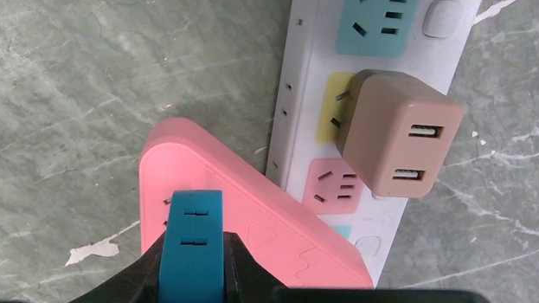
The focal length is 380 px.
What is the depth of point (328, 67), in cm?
16.5
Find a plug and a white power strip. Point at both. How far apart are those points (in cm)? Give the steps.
Plug: pixel (402, 118), depth ≈ 13.1 cm
White power strip: pixel (313, 61), depth ≈ 16.3 cm
Gap in the image plane ≈ 3.8 cm
Depth gap = 16.3 − 13.1 = 3.2 cm
Distance = √(gap in the image plane² + depth gap²) = √(3.8² + 3.2²) = 5.0 cm
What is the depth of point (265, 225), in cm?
16.7
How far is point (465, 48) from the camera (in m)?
0.206
